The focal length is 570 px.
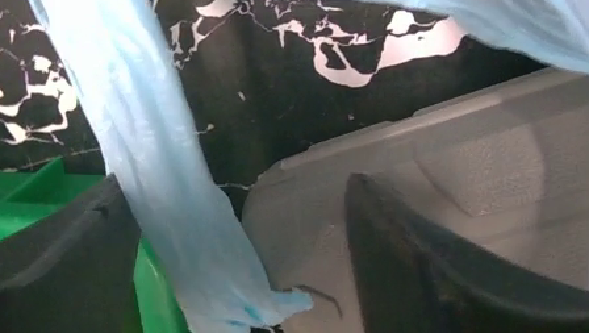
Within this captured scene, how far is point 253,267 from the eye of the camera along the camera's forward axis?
0.146 m

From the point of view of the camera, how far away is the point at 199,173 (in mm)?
130

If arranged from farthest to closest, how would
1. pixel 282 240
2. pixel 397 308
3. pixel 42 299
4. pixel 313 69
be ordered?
pixel 313 69 → pixel 282 240 → pixel 397 308 → pixel 42 299

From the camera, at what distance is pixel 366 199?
0.127 meters

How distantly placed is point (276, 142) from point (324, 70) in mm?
32

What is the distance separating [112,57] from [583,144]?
0.366 ft

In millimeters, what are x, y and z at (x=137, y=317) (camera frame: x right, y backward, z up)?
(-50, -179, -47)

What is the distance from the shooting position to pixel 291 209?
0.166 meters

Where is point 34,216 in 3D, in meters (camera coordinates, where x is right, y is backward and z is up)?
(-0.077, -0.165, -0.015)

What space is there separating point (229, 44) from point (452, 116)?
7.9cm

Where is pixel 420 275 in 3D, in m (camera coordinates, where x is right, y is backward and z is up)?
(0.018, -0.088, -0.016)

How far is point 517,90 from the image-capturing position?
0.156 meters

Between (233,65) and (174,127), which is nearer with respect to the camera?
(174,127)

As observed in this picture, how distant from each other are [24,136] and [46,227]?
14.2cm

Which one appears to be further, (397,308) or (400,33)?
(400,33)

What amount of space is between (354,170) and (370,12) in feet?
0.178

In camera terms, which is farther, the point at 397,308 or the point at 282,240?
the point at 282,240

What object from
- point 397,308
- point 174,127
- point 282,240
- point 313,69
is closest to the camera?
point 397,308

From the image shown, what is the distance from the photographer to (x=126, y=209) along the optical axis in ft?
0.423

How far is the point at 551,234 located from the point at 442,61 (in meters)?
0.063

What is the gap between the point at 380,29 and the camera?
18.2 centimetres

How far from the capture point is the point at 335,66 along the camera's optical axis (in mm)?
190

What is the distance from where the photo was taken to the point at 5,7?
201mm
